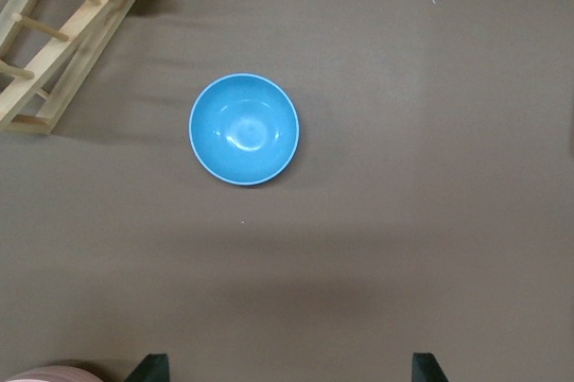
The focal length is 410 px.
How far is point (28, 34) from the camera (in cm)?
52.6
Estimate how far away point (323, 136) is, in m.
0.55
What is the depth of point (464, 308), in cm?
59.2
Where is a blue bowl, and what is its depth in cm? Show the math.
Pixel: (244, 127)
Edge pixels: (204, 89), (284, 169)
Apparent span = √((284 − 204)² + (169 − 89)²) = 113 px
True span ≈ 13.7 cm
Depth = focal length × true span ÷ apparent span = 410 × 13.7 ÷ 113 = 49.7 cm
